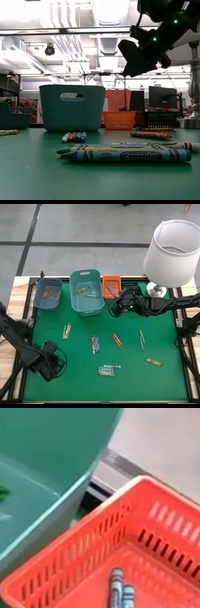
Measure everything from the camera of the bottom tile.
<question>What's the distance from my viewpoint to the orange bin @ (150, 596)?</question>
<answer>31.7 centimetres</answer>
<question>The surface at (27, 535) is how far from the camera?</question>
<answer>24.2 centimetres</answer>
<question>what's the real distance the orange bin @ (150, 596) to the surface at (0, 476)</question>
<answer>16.5 centimetres</answer>
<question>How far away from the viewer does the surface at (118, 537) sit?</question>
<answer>33.9 centimetres</answer>
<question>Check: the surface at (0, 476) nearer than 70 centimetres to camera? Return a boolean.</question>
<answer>True</answer>
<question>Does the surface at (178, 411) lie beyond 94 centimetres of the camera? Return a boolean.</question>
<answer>True</answer>
